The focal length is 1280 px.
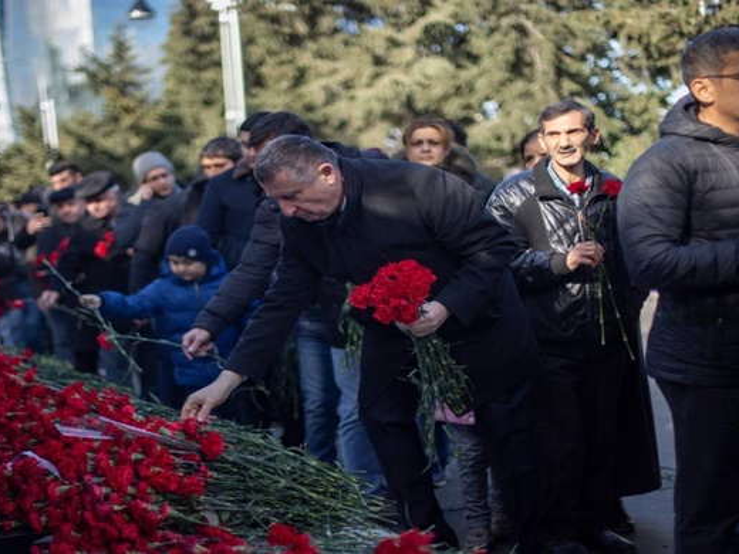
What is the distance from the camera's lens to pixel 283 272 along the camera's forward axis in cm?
514

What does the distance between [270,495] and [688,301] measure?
1.54 m

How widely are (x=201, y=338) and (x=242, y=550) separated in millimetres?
2163

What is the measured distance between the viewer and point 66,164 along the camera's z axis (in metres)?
11.3

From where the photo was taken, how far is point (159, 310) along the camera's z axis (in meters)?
7.28

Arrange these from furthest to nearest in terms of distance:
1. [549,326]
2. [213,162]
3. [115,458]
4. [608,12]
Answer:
[608,12] > [213,162] > [549,326] > [115,458]

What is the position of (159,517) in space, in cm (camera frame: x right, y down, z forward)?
(-56, 64, 339)

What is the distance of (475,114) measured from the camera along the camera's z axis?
1421 inches

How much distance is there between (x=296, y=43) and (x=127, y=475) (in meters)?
41.2

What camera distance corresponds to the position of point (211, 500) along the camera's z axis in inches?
149

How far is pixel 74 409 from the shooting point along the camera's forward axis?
4.59 m

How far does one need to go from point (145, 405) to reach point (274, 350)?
0.70 m

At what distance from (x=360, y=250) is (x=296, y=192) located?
42cm

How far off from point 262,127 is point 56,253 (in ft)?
10.8

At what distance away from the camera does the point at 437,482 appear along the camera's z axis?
741 cm

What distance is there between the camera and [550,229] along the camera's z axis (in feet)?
18.7

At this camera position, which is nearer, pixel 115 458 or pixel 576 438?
pixel 115 458

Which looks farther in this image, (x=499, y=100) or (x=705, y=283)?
(x=499, y=100)

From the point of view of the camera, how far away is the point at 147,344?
896 cm

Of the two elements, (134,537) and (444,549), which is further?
(444,549)

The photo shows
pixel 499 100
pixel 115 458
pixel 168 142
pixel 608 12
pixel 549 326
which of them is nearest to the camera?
pixel 115 458

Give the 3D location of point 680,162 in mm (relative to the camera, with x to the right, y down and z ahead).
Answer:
(1030, -380, 4279)

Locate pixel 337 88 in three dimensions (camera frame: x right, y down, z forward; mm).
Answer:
(-977, -5750, 38990)
